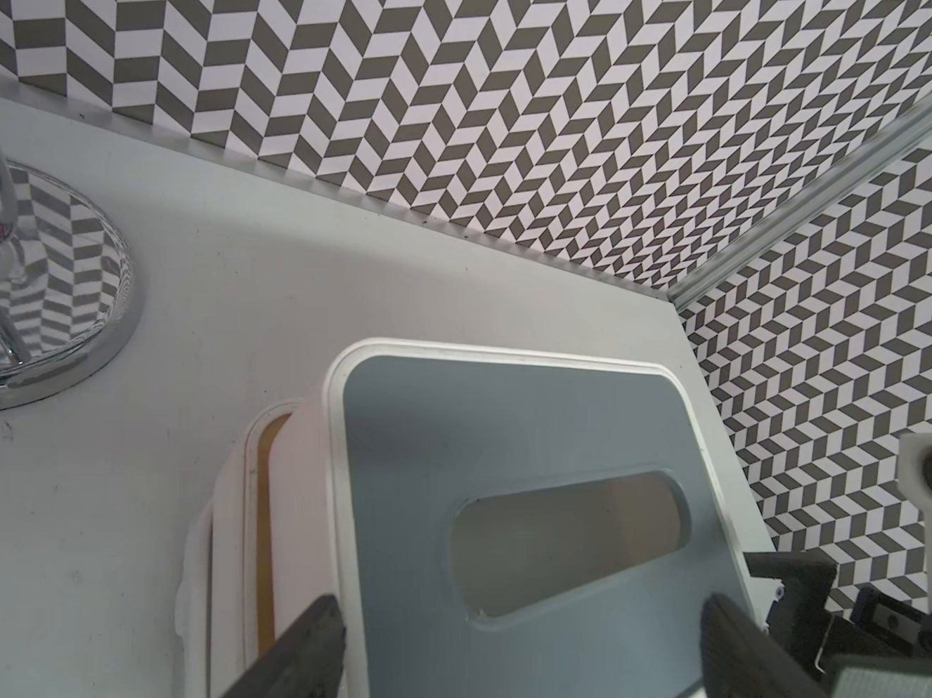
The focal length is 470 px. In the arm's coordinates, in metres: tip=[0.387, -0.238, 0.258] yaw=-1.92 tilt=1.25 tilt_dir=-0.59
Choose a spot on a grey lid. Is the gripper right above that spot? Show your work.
Grey lid: at (459, 431)
Going straight down, the gripper lands at: (396, 636)
Gap right in the image ≈ 0.011 m
Gap up in the image ≈ 0.055 m
Image right, in the arm's axes = (cos(yaw), sin(yaw)) = (cos(-1.92), sin(-1.92)) = (-0.342, -0.940)
Image up, in the arm's axes = (-sin(yaw), cos(yaw)) = (0.940, -0.342)
Move = gap right * image right + gap up * image up = 0.011 * (-0.342, -0.940) + 0.055 * (0.940, -0.342) = (0.048, -0.029) m
Goal = tip + move = (0.387, -0.238) + (0.048, -0.029) = (0.435, -0.267) m
Distance to move = sqrt(0.048^2 + (-0.029)^2) = 0.056 m
Lined up (within 0.02 m)? 0.056 >= 0.02, so no
